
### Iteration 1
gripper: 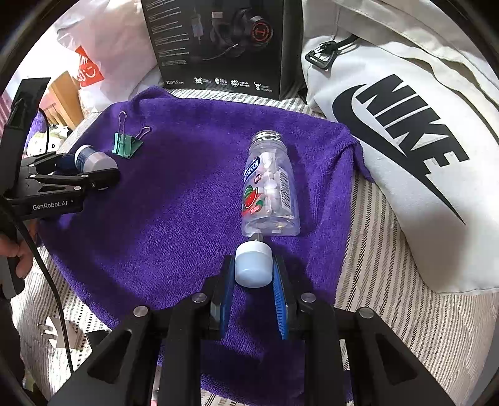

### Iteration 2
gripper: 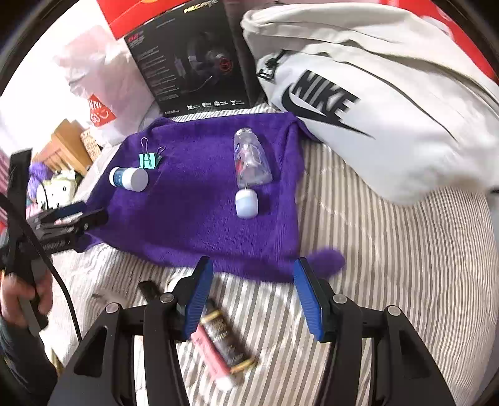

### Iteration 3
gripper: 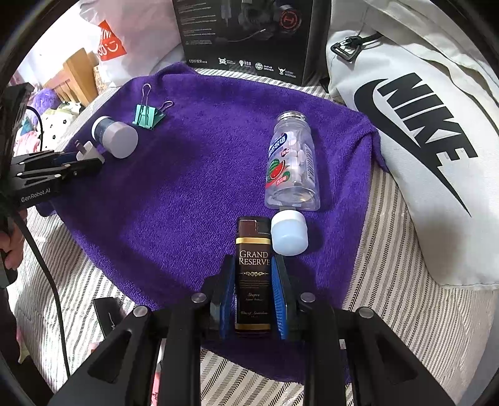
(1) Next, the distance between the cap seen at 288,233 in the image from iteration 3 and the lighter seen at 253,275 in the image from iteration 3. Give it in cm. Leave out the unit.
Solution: 3.3
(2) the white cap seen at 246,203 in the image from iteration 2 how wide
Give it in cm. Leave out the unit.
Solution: 2.3
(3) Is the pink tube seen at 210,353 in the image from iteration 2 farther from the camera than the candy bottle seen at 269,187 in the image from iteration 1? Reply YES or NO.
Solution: YES
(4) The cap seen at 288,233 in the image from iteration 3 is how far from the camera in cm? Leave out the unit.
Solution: 11.3
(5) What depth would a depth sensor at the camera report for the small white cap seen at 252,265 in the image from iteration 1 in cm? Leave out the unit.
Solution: 10.4
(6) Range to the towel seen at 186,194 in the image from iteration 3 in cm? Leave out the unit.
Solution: 14.9
